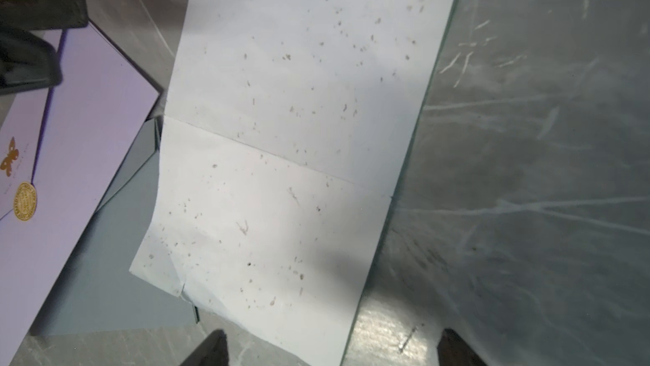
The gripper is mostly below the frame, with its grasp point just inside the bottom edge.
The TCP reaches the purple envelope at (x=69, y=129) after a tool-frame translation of 0.171 meters left, 0.037 meters up and 0.112 meters forward.
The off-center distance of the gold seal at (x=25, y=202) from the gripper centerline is 0.210 meters left.
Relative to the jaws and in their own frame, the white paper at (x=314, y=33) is 0.010 meters left, 0.088 meters up and 0.081 meters forward.
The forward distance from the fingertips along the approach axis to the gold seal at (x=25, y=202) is 0.100 meters.
